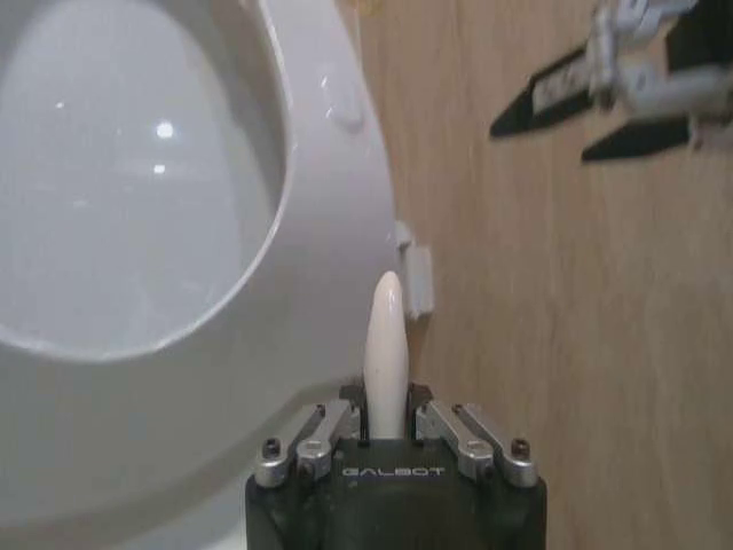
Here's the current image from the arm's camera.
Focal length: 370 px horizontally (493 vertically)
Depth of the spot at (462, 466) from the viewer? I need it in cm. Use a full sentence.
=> From the viewpoint of this photo, the spot at (462, 466) is 11.6 centimeters away.
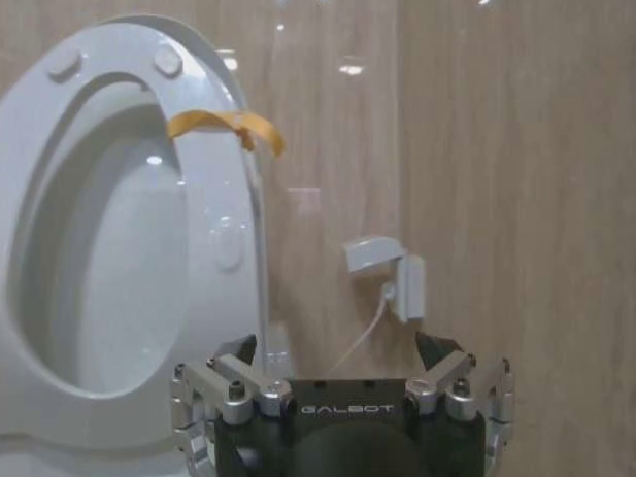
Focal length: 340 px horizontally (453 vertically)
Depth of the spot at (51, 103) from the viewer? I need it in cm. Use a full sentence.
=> From the viewpoint of this photo, the spot at (51, 103) is 41.6 centimeters away.
